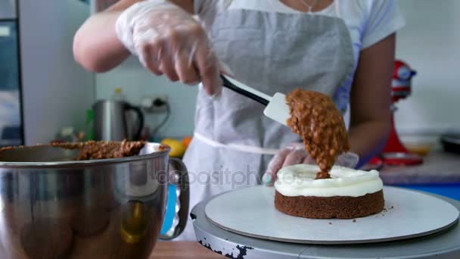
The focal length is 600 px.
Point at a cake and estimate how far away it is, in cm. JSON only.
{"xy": [328, 192], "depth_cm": 96.5}
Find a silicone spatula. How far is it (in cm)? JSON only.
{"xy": [265, 99], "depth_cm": 102.4}
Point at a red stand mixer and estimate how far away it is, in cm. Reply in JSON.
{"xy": [393, 139], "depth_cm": 184.7}
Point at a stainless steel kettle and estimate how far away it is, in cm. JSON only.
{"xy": [116, 120], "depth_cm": 203.9}
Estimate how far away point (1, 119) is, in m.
1.712
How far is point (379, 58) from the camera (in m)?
1.309
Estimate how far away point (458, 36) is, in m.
2.021
